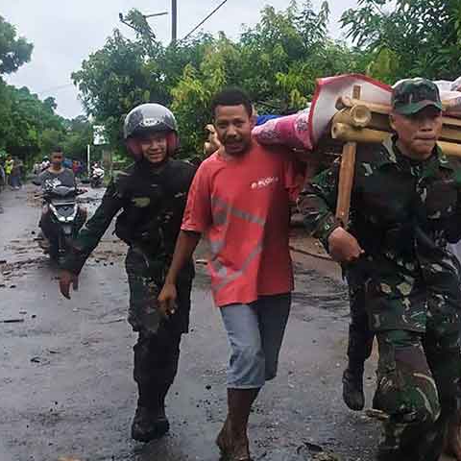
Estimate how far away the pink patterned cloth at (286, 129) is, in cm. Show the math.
Endpoints: (251, 133), (311, 133)
Real size ≈ 27.2 cm
Apparent size = 311 − 251 = 60 px
Focal length ≈ 790 px
Depth = focal length × real size ÷ apparent size = 790 × 27.2 ÷ 60 = 358.1 cm
